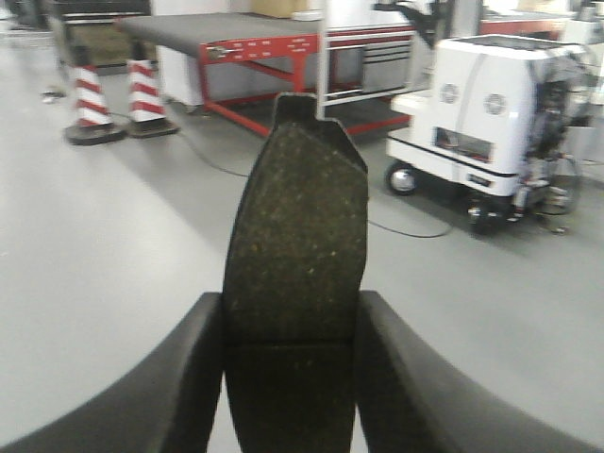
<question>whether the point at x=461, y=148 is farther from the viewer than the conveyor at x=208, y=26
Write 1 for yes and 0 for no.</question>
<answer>0</answer>
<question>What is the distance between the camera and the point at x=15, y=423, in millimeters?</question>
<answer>approximately 1231mm</answer>
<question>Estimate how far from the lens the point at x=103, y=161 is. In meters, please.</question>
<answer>approximately 2.909m</answer>
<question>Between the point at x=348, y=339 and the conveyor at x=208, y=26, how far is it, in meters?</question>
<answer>approximately 2.746m</answer>
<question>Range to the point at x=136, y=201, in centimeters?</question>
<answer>approximately 241.8cm</answer>
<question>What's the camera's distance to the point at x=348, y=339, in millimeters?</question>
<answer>approximately 163mm</answer>
